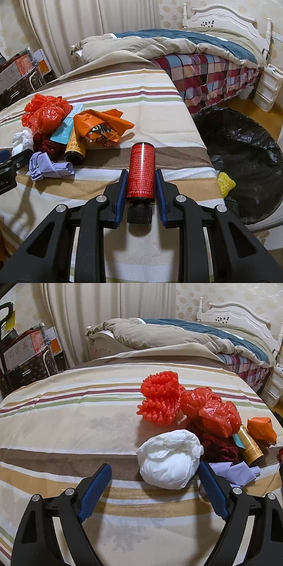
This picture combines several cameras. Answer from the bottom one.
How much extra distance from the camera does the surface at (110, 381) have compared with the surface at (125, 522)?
151 millimeters.
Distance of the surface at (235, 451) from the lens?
105 millimeters.
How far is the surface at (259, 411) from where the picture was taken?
177 millimeters.
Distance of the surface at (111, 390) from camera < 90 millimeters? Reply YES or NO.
NO.
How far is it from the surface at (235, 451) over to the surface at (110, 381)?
233 millimeters.
